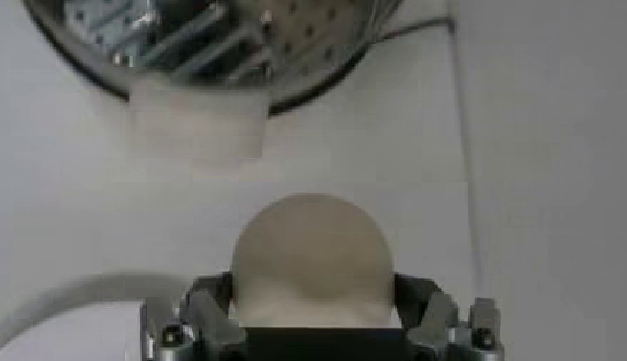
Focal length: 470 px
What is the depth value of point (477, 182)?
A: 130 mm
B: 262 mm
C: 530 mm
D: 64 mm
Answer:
C
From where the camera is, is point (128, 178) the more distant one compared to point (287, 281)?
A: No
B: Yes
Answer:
B
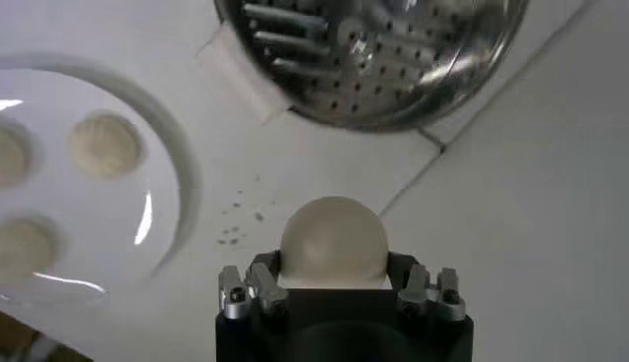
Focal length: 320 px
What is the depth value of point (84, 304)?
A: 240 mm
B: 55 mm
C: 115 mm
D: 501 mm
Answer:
D
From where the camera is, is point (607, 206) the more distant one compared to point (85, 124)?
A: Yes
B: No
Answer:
A
